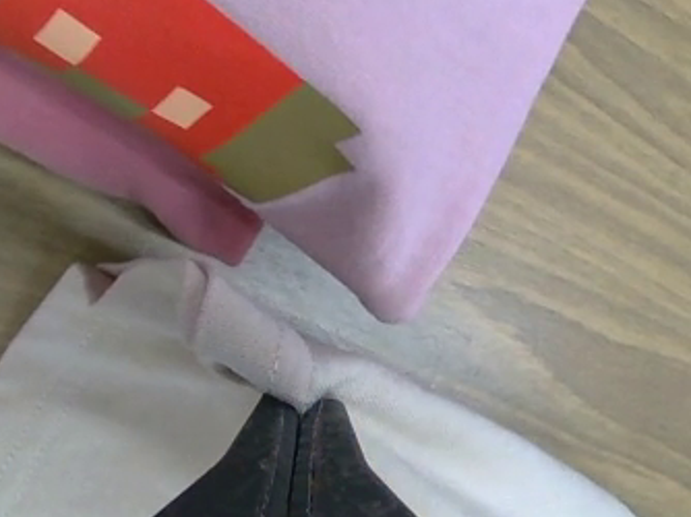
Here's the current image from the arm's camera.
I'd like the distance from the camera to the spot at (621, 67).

277 millimeters

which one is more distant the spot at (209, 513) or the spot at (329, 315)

the spot at (329, 315)

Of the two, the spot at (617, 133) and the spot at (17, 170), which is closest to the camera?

the spot at (17, 170)

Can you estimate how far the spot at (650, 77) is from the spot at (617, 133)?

23 millimeters

